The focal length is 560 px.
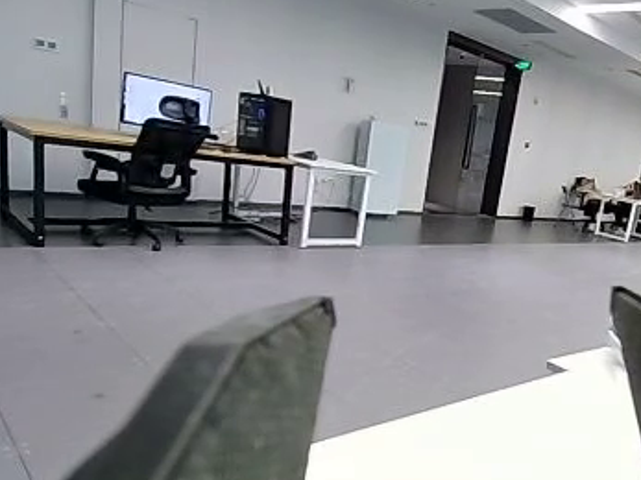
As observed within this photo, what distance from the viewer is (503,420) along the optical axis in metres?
0.61

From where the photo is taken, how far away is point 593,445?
1.900 ft

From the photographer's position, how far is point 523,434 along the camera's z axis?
0.59 m

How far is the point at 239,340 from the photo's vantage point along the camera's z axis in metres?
0.07

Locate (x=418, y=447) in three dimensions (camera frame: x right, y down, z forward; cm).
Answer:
(9.6, 20.8, 53.7)

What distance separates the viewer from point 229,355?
7.1cm

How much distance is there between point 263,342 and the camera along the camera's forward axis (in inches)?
2.98

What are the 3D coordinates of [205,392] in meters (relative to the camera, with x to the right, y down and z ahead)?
(-0.013, 0.018, 0.067)

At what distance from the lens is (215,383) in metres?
0.07

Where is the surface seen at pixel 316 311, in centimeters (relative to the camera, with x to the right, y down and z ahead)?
(-0.1, 1.2, 9.6)

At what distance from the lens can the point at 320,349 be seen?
0.10m

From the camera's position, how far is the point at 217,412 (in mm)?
66
